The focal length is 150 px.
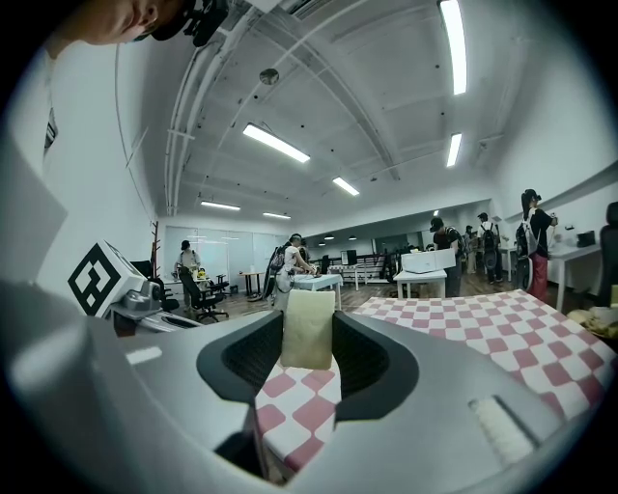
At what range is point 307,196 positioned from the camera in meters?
5.643

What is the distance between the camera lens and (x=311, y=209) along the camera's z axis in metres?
6.267

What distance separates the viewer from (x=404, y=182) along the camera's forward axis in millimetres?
3970

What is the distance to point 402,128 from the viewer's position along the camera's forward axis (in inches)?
87.00

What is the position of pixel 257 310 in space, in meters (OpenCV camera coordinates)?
(-1.202, 1.581, 3.103)

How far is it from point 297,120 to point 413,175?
3.770 metres

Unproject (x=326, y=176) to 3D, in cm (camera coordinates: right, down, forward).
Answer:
(54.1, -203.9, 427.1)

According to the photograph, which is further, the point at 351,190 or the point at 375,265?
the point at 375,265

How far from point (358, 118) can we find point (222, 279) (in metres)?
5.784

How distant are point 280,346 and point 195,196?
6044 mm

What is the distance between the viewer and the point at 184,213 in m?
4.142

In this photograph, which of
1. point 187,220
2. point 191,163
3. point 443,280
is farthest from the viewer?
point 187,220

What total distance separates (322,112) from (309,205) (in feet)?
13.968

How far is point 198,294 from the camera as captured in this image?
2233 mm

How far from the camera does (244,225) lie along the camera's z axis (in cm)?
558.6

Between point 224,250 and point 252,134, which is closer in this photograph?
point 252,134

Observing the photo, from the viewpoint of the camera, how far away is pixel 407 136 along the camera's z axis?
2.384m

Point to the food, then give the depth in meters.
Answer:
[308,330], 0.095 meters
